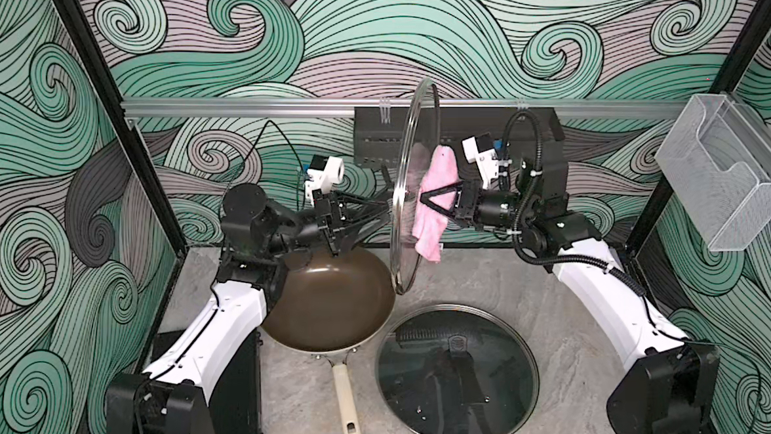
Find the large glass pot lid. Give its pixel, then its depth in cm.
(449, 373), 88.3 cm
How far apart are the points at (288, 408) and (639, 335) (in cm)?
66.3
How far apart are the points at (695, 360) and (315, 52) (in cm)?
80.4
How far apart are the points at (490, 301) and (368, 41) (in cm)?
61.1
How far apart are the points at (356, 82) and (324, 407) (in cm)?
65.8
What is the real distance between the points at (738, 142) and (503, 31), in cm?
47.0
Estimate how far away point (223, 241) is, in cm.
127.2
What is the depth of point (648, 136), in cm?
104.4
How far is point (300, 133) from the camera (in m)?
1.046
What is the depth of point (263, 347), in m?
1.032
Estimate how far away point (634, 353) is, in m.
0.533
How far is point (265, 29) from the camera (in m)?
0.875
